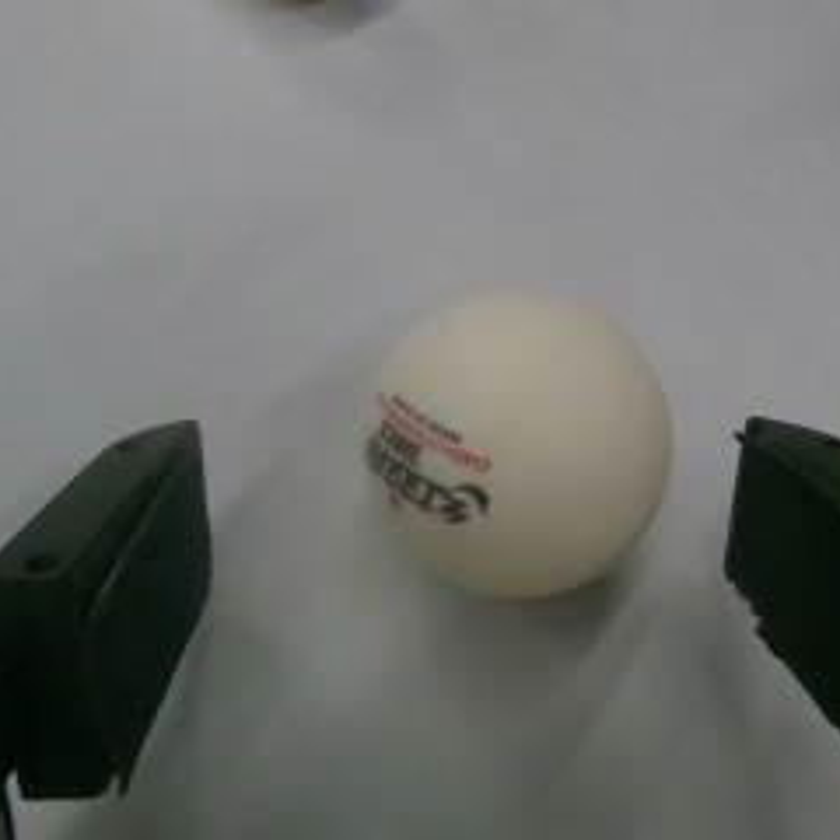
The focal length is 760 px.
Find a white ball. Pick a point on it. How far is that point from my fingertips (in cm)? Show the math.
Where the fingertips would meet: pixel (460, 470), depth ~ 11.4 cm
White ball: pixel (523, 439), depth ~ 8.4 cm
Ahead = object depth - fingertip depth = 8.4 - 11.4 = -3.0 cm
Right of the fingertips ~ 0.4 cm
Down from the fingertips ~ -0.5 cm
Straight-line distance = sqrt(ahead**2 + right**2 + down**2) = sqrt((-3.0)**2 + 0.4**2 + (-0.5)**2) = 3.1 cm
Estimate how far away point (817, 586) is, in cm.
7.8
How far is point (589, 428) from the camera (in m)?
0.086
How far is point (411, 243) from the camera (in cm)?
14.8
